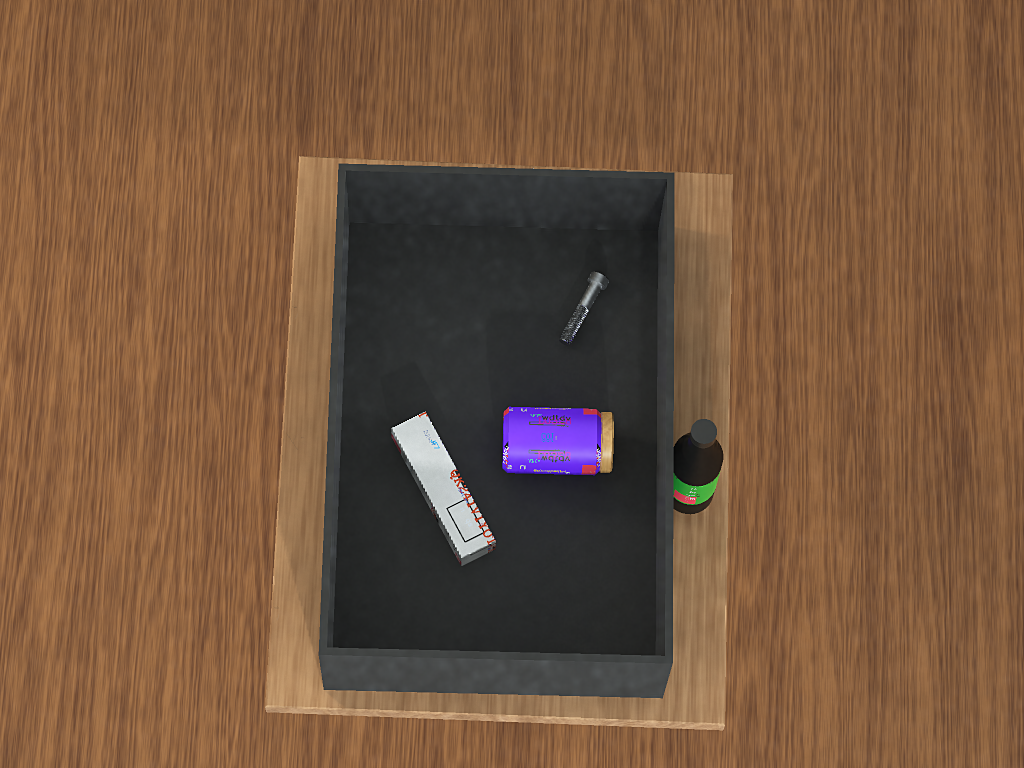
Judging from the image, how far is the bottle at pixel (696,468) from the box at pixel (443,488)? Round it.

about 0.3 m

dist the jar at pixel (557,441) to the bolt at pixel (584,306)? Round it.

about 0.2 m

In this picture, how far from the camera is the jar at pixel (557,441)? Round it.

about 3.8 m

